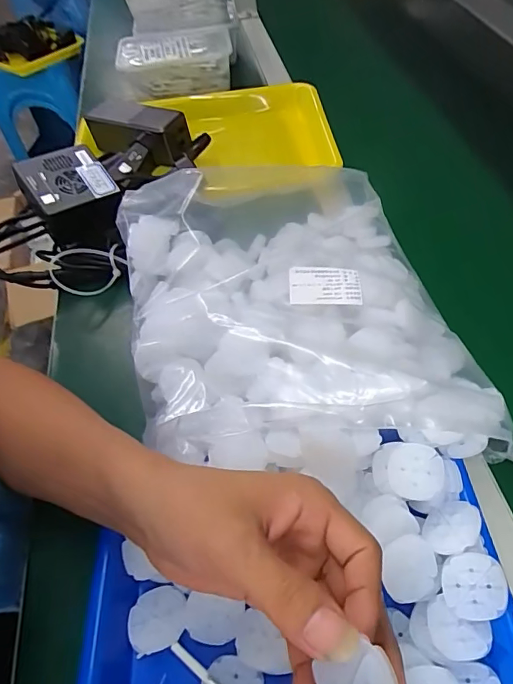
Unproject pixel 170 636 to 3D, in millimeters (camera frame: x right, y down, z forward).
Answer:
(-50, 181, 281)

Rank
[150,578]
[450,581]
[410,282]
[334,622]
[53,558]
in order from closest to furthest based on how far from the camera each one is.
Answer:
[334,622] < [450,581] < [150,578] < [53,558] < [410,282]

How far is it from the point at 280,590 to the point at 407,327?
0.801ft

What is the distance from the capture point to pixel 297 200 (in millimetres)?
511

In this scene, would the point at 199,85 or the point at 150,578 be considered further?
the point at 199,85

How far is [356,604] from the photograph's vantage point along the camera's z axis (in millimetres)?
187

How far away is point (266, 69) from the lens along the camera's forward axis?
0.979 m

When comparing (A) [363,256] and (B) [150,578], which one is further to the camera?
(A) [363,256]

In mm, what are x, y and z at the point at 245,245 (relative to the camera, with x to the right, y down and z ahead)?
(-6, -98, 489)

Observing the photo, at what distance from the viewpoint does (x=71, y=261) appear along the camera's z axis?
516 mm

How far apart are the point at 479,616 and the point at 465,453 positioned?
0.100 m

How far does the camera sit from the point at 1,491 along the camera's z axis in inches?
12.96

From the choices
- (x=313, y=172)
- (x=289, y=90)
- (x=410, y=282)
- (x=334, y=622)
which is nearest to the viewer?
(x=334, y=622)

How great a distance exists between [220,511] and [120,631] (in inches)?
6.42

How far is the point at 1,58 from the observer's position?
1662 mm

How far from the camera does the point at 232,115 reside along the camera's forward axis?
0.738 meters

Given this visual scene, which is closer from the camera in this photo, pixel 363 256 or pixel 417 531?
pixel 417 531

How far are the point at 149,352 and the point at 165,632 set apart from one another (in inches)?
7.93

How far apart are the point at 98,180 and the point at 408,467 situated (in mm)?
427

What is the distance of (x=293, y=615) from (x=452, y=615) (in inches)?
5.14

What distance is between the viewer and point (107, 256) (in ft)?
1.675

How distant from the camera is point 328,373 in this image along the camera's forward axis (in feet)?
1.002

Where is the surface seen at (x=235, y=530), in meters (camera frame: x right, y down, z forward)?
(-0.007, 0.082, 0.196)
